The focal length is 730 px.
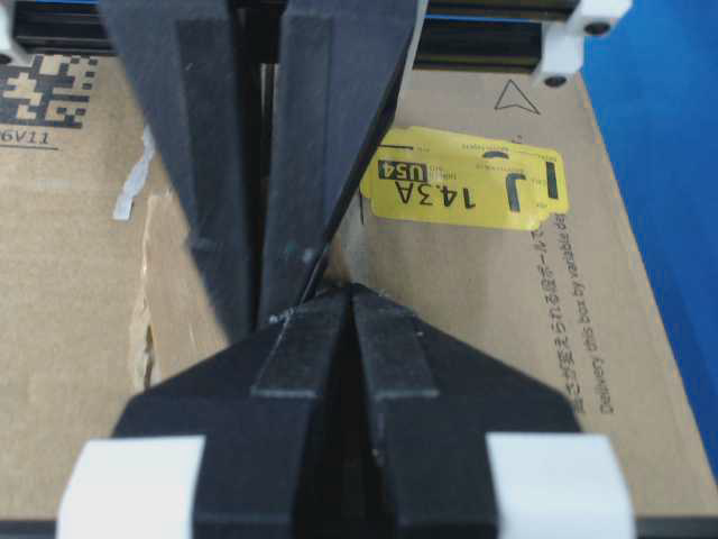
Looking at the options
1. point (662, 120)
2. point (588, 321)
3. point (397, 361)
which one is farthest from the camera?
point (662, 120)

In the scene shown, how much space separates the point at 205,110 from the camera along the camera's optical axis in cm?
13.1

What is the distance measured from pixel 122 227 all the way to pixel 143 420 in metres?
0.101

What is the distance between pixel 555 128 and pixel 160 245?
124 millimetres

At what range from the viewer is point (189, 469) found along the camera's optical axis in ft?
0.259

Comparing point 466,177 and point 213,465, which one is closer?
point 213,465

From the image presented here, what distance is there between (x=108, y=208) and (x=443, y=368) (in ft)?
0.367

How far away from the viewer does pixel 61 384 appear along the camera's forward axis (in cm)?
15.6

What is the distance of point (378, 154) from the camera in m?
0.203

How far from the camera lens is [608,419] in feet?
0.552

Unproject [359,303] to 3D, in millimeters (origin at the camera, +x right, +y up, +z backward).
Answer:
(1, -5, -139)

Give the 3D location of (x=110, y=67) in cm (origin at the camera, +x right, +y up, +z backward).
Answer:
(-7.0, 6.0, -20.8)

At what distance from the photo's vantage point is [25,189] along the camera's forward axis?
18.3 cm

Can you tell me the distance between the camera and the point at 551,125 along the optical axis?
22.3cm

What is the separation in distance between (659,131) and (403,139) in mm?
235

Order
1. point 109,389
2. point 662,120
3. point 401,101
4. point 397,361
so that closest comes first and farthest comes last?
1. point 397,361
2. point 109,389
3. point 401,101
4. point 662,120

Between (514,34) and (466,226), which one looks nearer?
(514,34)

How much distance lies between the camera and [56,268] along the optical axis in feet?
0.563

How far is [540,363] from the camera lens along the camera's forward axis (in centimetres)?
17.5

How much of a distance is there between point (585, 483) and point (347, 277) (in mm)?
103

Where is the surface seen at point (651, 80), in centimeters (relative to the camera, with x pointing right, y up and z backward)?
(16.7, 11.2, -40.9)

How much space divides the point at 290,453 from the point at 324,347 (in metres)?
0.030

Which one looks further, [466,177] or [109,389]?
[466,177]
